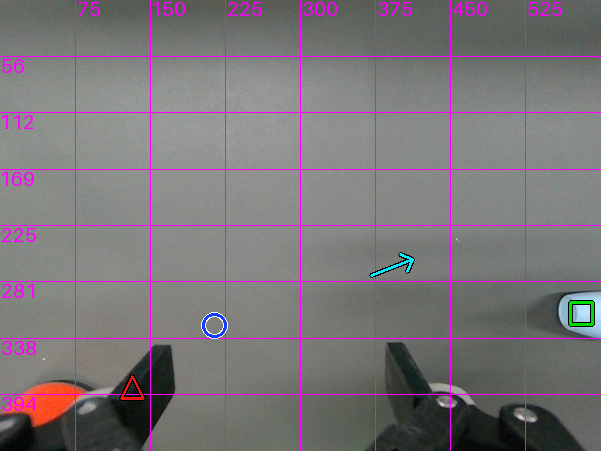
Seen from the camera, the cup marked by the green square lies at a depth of 53.4 centimetres.
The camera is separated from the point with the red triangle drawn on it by 11.9 centimetres.
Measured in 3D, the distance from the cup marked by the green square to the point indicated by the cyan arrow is 25.5 centimetres.
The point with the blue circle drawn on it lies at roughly 60.8 centimetres from the camera.
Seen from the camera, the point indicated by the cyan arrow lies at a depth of 57.4 centimetres.
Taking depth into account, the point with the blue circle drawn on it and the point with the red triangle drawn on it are 50.9 centimetres apart.
